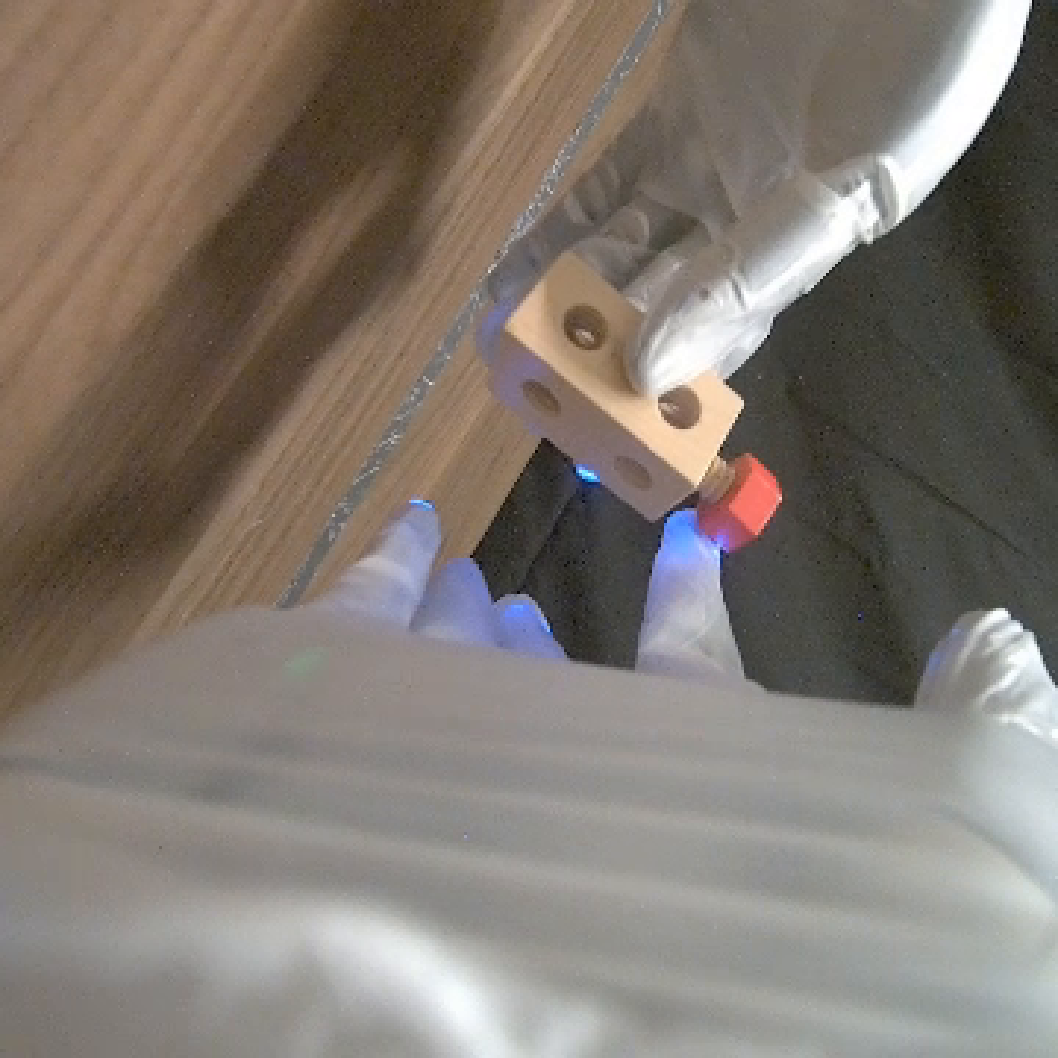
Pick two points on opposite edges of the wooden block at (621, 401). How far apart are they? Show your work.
Real size ≈ 6.0 cm
Endpoints: (517, 311), (704, 472)
Size in the image = √((704 - 517)² + (472 - 311)²) = 247 px
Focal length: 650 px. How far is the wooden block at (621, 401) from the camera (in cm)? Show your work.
Depth = focal length · real size / size in the image = 650 · 6.0 / 247 = 15.8 cm
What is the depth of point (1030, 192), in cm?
70.3
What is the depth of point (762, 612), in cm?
62.4
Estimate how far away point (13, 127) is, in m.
0.14
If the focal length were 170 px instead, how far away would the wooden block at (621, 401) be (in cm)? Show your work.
Depth = focal length · real size / size in the image = 170 · 6.0 / 247 = 4.1 cm
